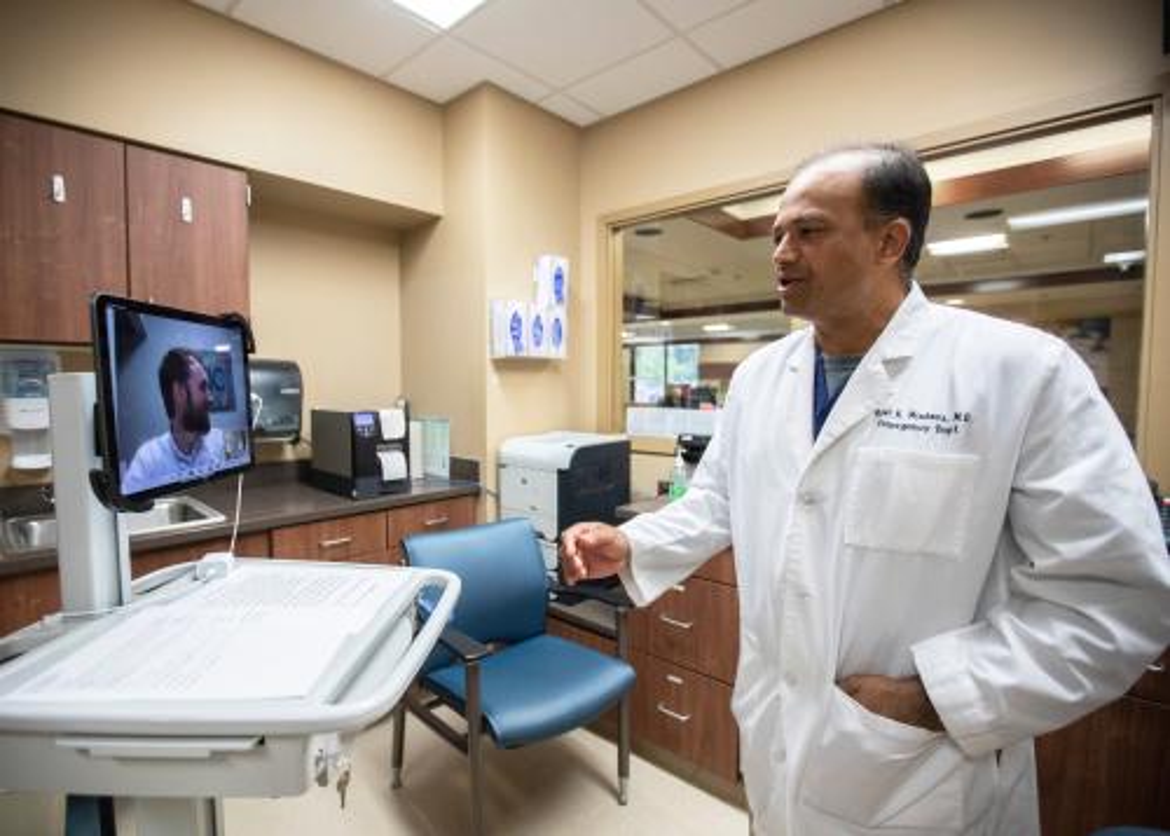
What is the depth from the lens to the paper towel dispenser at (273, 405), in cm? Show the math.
Opposite edges: (276, 359), (276, 438)
Physical size across the view ~ 35.8 cm
Apparent size = 438 - 359 = 79 px
Focal length ~ 560 px
Distance = focal length * physical size / apparent size = 560 * 35.8 / 79 = 253.8 cm
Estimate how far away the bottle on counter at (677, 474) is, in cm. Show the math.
Opposite edges: (679, 448), (670, 499)
Physical size across the view ~ 22.6 cm
Apparent size = sqrt((679 - 670)**2 + (499 - 448)**2) = 52 px
Distance = focal length * physical size / apparent size = 560 * 22.6 / 52 = 243.4 cm
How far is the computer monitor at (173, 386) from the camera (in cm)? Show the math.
Opposite edges: (131, 298), (131, 503)
Physical size across the view ~ 34.5 cm
Apparent size = 503 - 298 = 205 px
Distance = focal length * physical size / apparent size = 560 * 34.5 / 205 = 94.2 cm
